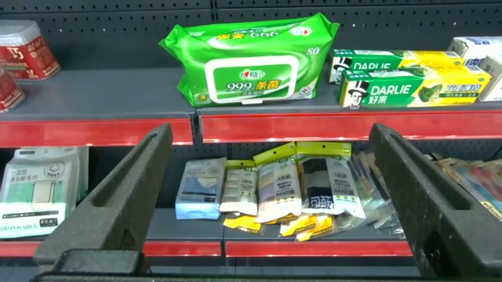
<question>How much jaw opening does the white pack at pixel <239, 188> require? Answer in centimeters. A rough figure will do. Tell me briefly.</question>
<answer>The white pack at pixel <239, 188> is approximately 9cm in width.</answer>
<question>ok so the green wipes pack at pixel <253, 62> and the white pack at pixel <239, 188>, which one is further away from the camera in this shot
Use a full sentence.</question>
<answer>When the green wipes pack at pixel <253, 62> and the white pack at pixel <239, 188> are compared by camera distance, the farther is the white pack.</answer>
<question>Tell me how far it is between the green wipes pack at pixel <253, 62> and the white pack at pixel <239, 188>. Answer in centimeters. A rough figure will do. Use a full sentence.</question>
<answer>The straight-line distance between the green wipes pack at pixel <253, 62> and the white pack at pixel <239, 188> is 48cm.</answer>
